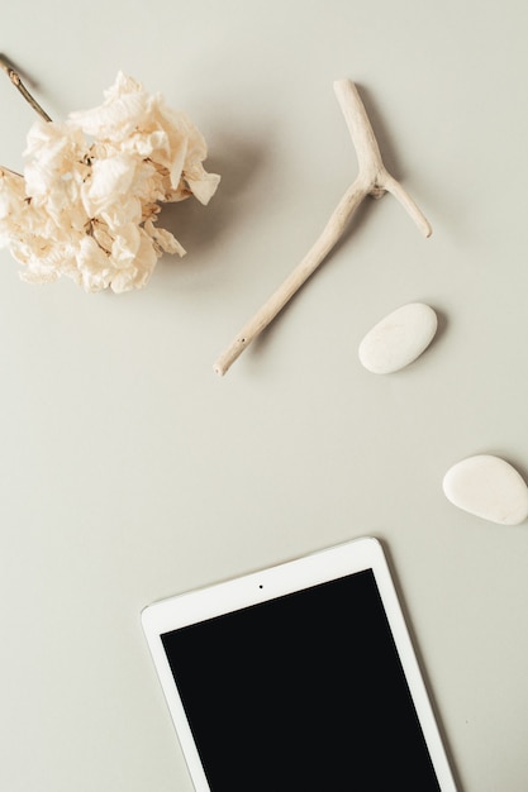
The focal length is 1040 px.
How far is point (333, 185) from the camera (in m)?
0.711
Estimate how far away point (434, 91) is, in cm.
70.9
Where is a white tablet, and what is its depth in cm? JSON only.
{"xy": [299, 680], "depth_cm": 71.2}
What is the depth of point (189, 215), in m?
0.712
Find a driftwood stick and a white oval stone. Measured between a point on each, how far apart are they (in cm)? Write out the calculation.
Driftwood stick: pixel (338, 216), depth ≈ 69.2 cm
White oval stone: pixel (398, 338), depth ≈ 70.5 cm
Gap in the image plane ≈ 9.0 cm
Depth gap = 70.5 − 69.2 = 1.3 cm
Total distance = √(gap in the image plane² + depth gap²) = √(9.0² + 1.3²) = 9.1 cm
